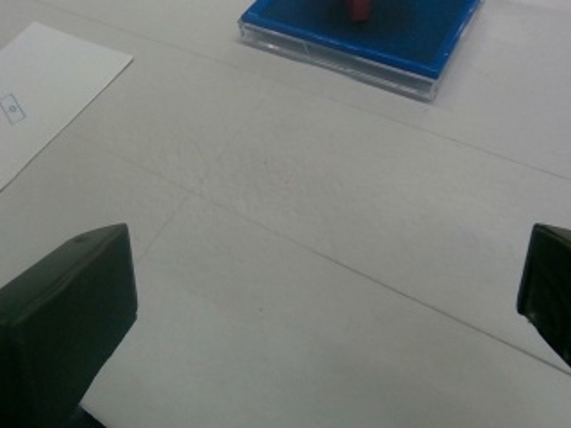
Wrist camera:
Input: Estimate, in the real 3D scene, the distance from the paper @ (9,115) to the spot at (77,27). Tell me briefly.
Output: About 8.9 centimetres apart.
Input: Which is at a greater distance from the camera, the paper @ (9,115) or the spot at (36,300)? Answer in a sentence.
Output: The paper @ (9,115) is farther.
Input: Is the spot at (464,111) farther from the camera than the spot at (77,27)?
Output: No.
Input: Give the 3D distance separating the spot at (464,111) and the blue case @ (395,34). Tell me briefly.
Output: Approximately 6.3 centimetres.
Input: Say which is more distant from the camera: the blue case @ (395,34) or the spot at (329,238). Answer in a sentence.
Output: The more distant is the blue case @ (395,34).
